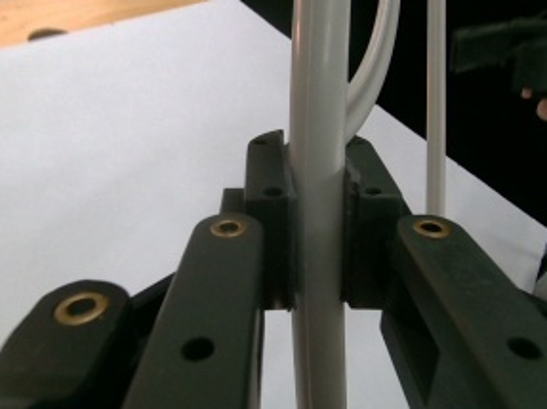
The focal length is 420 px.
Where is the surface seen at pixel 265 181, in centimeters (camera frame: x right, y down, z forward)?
(-0.2, -0.5, 9.4)

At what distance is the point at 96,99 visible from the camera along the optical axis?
36.2 centimetres

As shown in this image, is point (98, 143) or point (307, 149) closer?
point (307, 149)

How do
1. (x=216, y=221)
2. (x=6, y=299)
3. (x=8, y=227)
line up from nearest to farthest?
(x=216, y=221)
(x=6, y=299)
(x=8, y=227)

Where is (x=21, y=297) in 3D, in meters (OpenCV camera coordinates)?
(-0.145, 0.054, 0.240)

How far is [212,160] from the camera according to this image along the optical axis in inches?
14.22

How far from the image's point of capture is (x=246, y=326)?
0.187ft

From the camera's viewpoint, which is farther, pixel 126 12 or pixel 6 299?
pixel 126 12

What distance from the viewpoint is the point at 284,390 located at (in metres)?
0.258

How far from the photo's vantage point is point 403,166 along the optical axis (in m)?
0.458

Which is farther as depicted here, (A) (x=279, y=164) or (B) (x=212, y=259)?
(A) (x=279, y=164)

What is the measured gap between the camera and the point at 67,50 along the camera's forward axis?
39.1cm

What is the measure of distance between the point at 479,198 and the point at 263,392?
1.131 feet

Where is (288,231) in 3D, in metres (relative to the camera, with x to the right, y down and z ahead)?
(0.003, 0.006, 0.089)

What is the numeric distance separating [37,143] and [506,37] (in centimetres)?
33.0

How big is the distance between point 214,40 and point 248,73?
6.4 cm

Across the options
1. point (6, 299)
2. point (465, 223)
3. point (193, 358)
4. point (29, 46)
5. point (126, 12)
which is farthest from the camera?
point (126, 12)

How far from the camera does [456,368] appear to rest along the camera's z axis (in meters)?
0.057

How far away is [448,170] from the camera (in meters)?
0.481

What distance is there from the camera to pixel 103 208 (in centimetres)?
29.5

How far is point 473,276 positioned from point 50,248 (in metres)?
0.264

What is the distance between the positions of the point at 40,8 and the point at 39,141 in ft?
0.748

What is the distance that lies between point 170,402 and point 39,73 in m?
0.391
